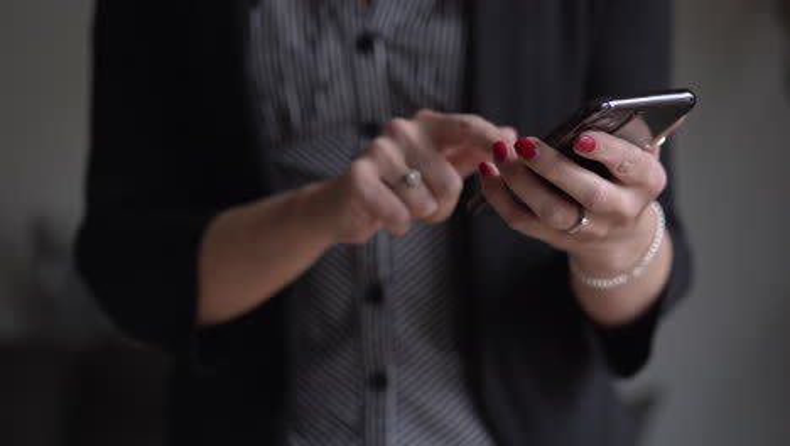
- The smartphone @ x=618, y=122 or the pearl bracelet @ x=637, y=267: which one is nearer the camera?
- The smartphone.
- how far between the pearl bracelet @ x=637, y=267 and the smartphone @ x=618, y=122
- 5.3 in.
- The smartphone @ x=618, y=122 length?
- 4.9 in.
